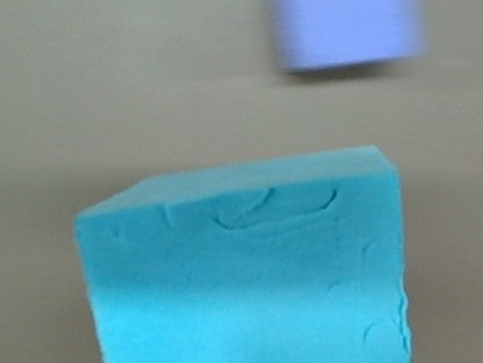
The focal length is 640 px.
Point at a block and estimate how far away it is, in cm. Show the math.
Position in the image: (247, 296)
Edges: (102, 352), (405, 310)
Apparent size = sqrt((405 - 102)^2 + (352 - 310)^2) = 306 px
Actual size: about 5.9 cm
Depth = focal length * actual size / apparent size = 640 * 5.9 / 306 = 12.3 cm
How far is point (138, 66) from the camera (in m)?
0.338
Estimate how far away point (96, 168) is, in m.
0.340
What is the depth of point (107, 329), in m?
0.121
